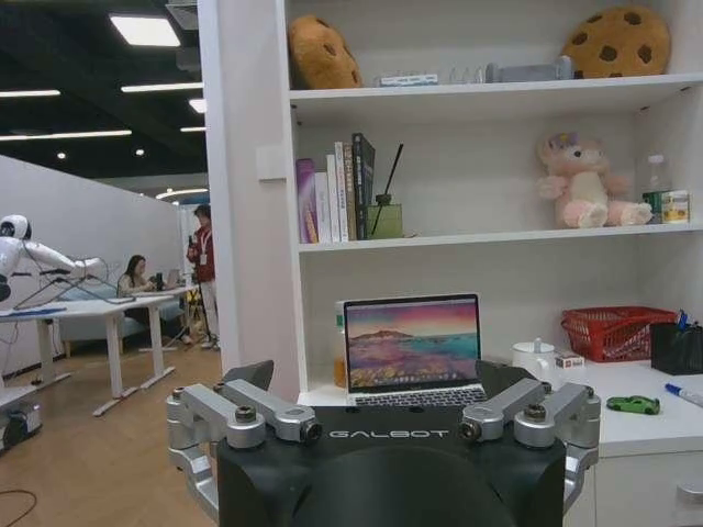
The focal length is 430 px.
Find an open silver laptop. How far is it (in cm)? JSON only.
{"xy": [413, 349], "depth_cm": 95.5}
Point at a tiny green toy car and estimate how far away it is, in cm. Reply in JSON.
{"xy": [634, 404], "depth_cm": 78.8}
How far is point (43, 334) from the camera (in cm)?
370.1
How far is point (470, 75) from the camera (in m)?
1.090
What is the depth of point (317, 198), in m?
1.050
